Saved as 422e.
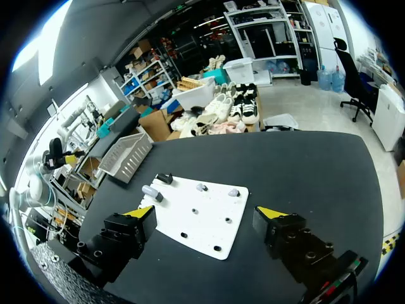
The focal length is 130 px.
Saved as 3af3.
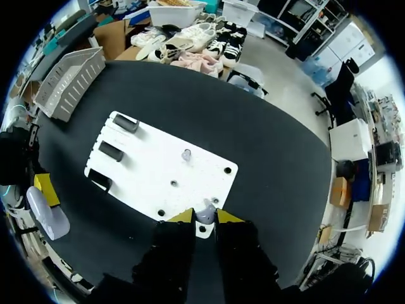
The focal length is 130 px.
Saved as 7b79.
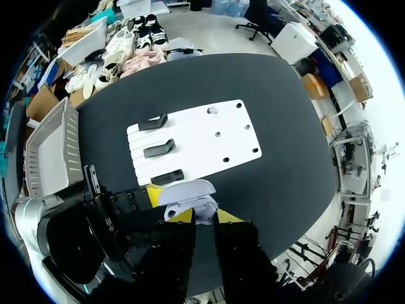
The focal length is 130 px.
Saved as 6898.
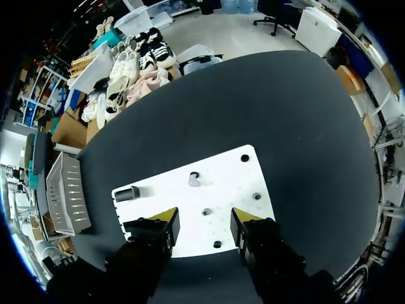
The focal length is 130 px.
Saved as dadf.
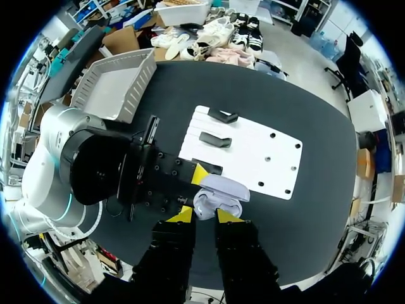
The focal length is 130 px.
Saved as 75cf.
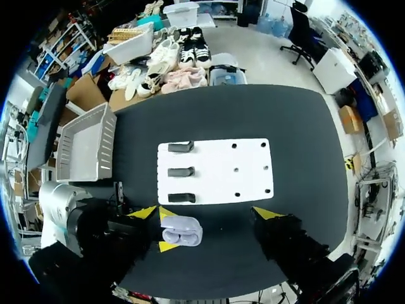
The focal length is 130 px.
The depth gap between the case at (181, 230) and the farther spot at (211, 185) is 18.6 cm.
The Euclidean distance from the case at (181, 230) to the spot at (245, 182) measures 22.3 cm.
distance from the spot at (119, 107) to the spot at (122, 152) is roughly 51.9 cm
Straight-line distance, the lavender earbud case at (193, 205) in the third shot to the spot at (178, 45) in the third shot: 170.6 cm.
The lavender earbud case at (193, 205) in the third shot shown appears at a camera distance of 11.4 cm.
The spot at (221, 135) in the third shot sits 30.4 cm from the camera.
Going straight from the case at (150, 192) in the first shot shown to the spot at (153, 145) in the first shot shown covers 34.7 cm.
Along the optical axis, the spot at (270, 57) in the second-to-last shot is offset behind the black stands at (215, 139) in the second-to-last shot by 82.7 cm.
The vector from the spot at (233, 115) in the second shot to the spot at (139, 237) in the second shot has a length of 32.7 cm.
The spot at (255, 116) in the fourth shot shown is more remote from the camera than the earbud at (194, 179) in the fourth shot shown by 3.5 cm.
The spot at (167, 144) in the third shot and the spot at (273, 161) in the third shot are 27.3 cm apart.
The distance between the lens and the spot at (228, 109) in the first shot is 93.4 cm.
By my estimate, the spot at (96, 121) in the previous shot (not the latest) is 14.4 cm from the camera.
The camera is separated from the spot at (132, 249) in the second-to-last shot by 29.9 cm.
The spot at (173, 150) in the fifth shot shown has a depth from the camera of 31.5 cm.
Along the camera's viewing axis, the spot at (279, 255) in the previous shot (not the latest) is 27.5 cm out.
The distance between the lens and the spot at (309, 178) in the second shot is 29.1 cm.
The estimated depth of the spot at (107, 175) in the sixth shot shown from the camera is 32.2 cm.
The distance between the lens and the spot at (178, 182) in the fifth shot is 13.8 cm.
